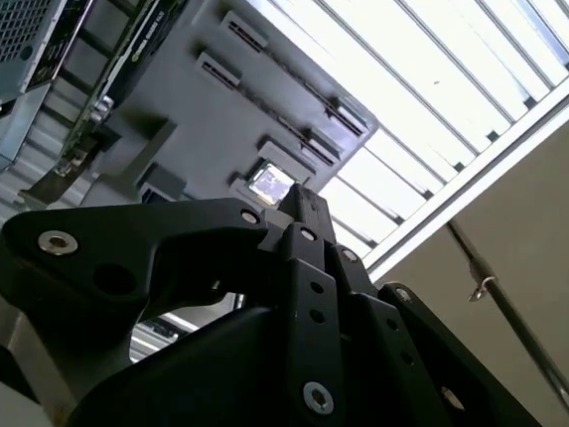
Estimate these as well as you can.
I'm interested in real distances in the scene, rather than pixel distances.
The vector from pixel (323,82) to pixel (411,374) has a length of 0.294 m.
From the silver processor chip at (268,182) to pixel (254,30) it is 0.130 m.
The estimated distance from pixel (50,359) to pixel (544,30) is 0.399 m.
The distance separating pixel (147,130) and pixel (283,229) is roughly 0.274 m.
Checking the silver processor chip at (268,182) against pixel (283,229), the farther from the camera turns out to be the silver processor chip at (268,182).
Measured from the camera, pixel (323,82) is 0.333 m away.
